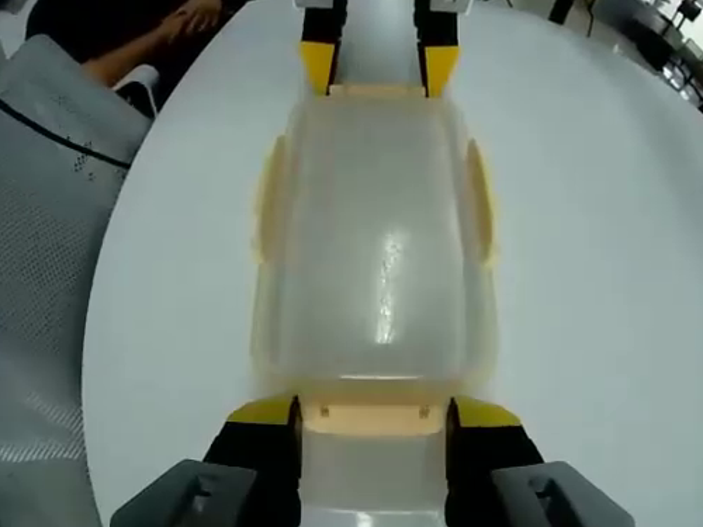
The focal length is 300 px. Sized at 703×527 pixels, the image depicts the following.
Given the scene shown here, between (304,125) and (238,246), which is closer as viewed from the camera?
(238,246)

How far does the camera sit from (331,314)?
137 mm

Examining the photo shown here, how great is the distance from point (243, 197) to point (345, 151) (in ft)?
0.213

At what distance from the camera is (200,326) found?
0.139 metres

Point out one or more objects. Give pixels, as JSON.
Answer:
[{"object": "chair", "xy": [6, 236]}]

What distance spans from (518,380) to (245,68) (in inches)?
11.97

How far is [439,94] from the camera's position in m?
0.163

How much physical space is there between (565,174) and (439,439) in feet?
0.595

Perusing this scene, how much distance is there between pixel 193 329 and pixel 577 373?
0.206 metres

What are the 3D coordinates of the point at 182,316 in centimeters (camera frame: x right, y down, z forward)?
(-9.2, 2.8, 14.1)

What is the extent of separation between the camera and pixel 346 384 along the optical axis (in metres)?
0.125

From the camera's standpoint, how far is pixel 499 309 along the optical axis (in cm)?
13.2

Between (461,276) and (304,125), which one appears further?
(304,125)

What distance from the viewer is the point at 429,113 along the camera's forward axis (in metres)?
0.176

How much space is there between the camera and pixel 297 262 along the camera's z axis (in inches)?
5.77

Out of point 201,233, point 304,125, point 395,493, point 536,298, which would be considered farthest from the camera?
point 304,125

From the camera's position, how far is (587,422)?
0.107 m

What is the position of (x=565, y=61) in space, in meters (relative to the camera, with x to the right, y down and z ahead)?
(0.238, -0.234, 0.211)
